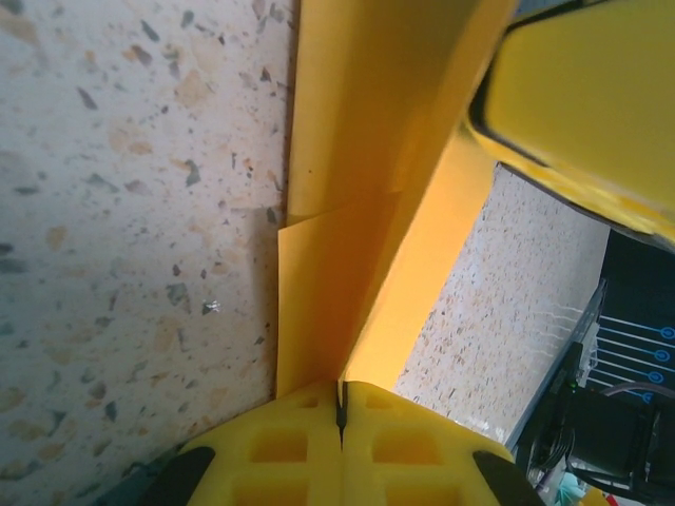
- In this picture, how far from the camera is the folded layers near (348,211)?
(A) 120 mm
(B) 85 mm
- (B)
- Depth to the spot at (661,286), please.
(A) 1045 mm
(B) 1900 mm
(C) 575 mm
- (C)
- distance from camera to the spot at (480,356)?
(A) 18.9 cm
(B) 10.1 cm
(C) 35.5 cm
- (A)
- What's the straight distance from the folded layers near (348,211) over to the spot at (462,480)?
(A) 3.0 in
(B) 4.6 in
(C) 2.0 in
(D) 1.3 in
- (C)
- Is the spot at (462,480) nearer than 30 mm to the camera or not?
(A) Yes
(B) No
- (B)
